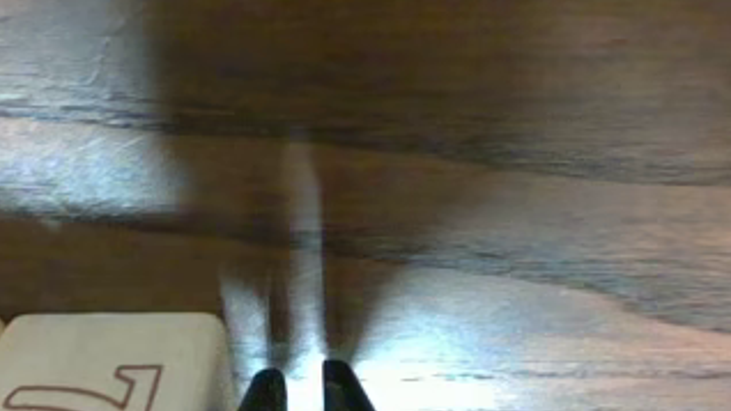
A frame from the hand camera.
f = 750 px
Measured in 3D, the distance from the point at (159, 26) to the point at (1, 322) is 0.05 metres.
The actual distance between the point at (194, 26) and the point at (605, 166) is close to 0.05 metres.
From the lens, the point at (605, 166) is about 0.09 metres away.
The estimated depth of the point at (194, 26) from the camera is 0.08 metres.
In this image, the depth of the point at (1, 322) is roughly 0.10 metres.
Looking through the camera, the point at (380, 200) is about 0.09 metres away.
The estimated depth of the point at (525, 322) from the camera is 0.10 metres.
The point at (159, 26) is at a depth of 0.08 metres.
